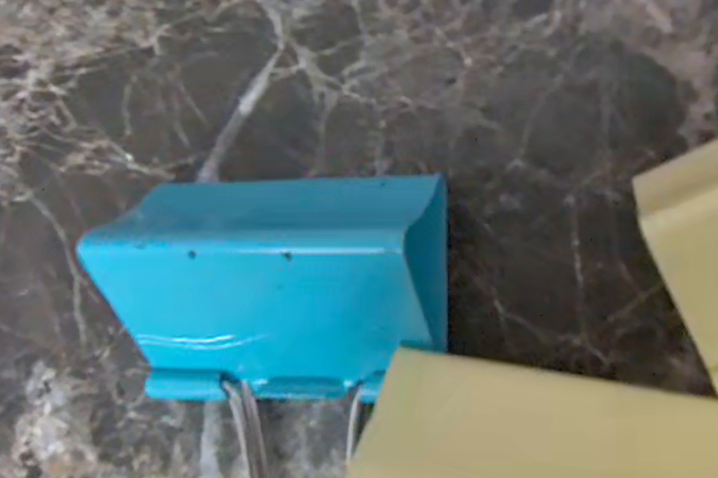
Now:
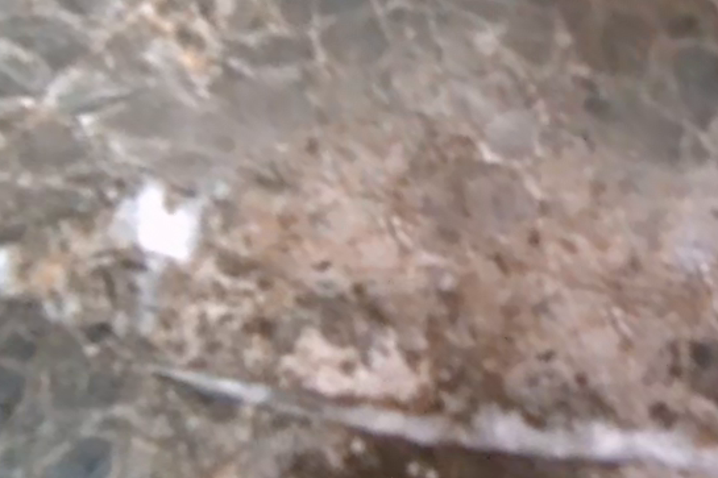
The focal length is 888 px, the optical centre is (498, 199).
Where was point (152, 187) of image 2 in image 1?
out of view
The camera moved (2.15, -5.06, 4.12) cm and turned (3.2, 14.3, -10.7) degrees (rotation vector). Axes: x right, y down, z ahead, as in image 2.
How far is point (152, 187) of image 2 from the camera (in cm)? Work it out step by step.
Match in image 1: out of view, so can't triangulate
Estimated depth ≈ 9.8 cm
